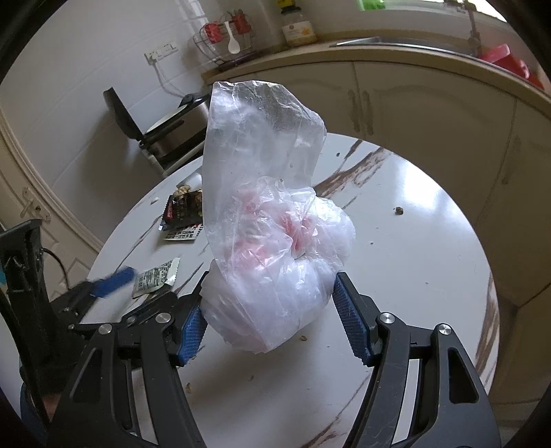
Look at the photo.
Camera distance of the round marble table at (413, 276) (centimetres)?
13.7 centimetres

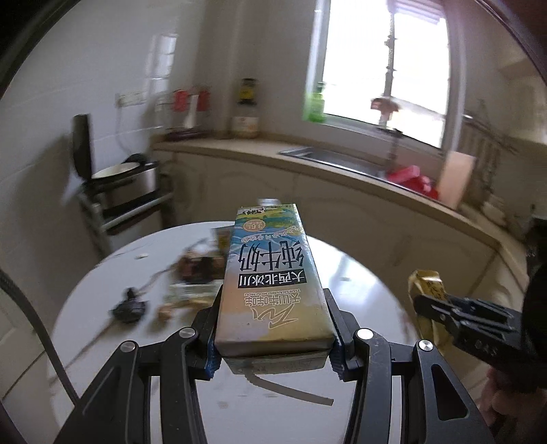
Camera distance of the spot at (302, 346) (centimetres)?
7.5 centimetres

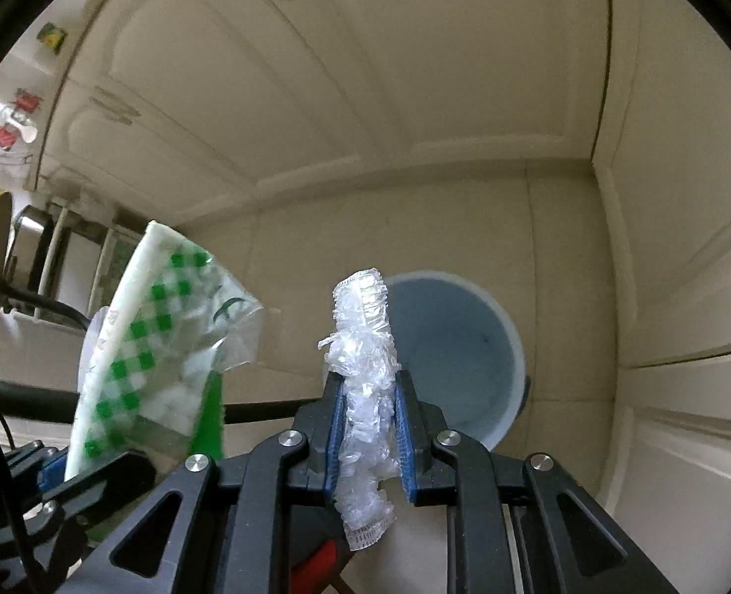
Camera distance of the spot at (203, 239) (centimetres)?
104.7 centimetres

